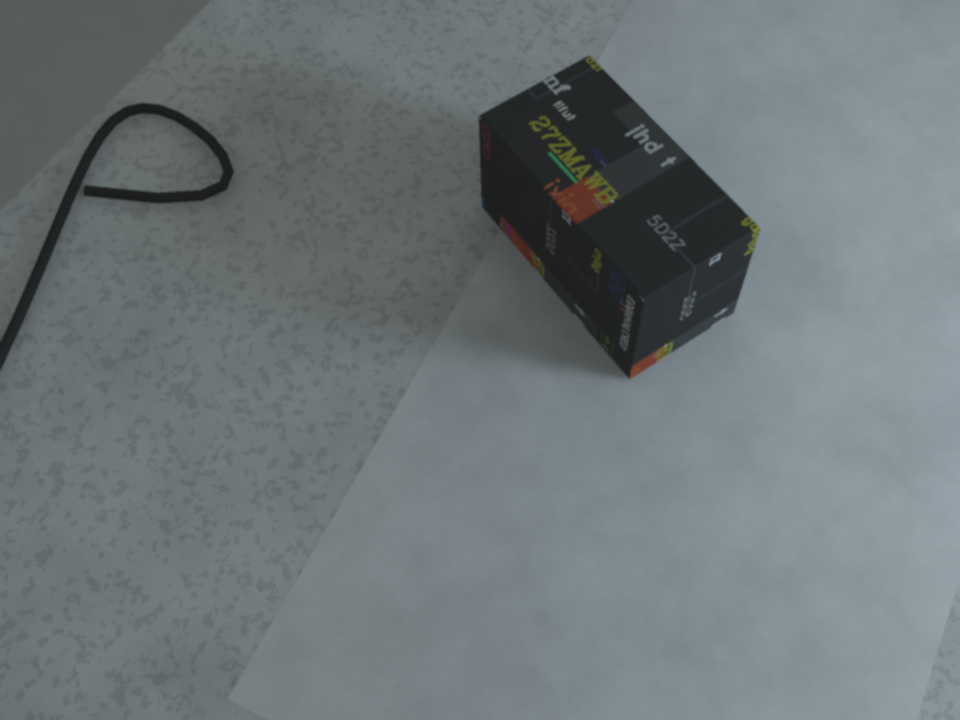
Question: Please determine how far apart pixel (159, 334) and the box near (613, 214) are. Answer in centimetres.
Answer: ~23.5 cm

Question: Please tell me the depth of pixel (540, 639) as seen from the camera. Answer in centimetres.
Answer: About 51.9 cm from the camera.

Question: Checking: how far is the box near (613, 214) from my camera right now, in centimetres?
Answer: 53.7 cm.

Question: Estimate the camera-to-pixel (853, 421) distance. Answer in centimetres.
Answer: Somewhere near 56.7 cm.

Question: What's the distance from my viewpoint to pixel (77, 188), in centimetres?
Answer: Close to 64.0 cm.

